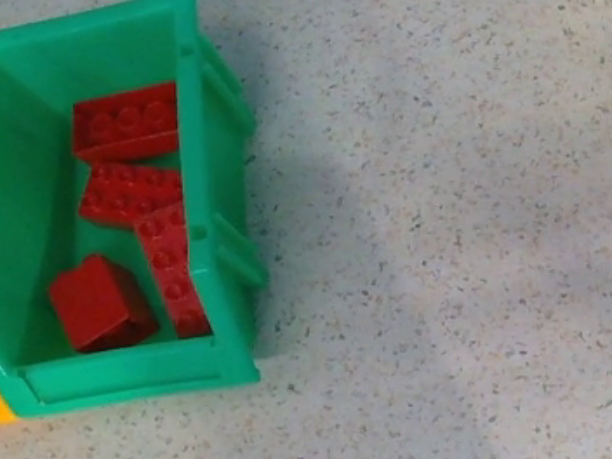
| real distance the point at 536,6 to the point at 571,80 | 51 mm. |
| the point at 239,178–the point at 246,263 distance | 66 mm. |
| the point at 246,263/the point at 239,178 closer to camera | The point at 246,263. |
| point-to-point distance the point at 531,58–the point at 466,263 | 119 mm. |
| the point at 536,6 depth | 366 mm. |
